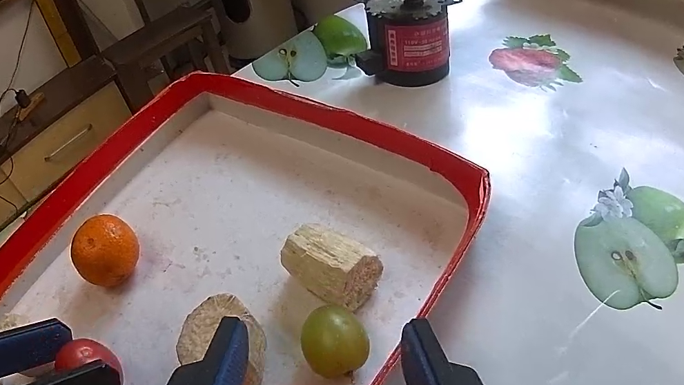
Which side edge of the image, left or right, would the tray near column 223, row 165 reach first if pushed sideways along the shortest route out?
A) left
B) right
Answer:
A
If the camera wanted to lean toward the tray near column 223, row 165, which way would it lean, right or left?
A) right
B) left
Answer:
B
